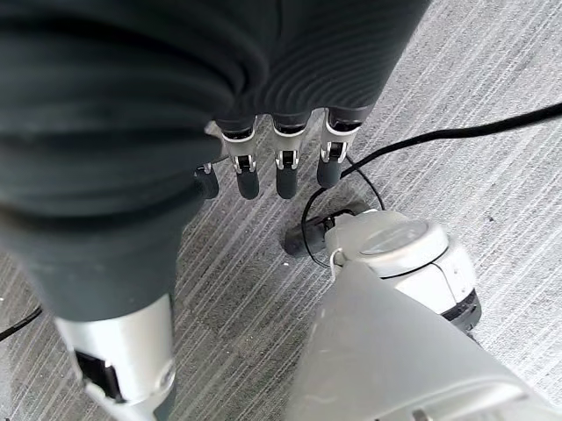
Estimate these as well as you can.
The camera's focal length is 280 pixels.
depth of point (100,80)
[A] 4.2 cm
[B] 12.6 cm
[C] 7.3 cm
[A] 4.2 cm
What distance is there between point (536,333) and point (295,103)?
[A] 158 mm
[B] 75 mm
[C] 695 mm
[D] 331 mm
[C] 695 mm
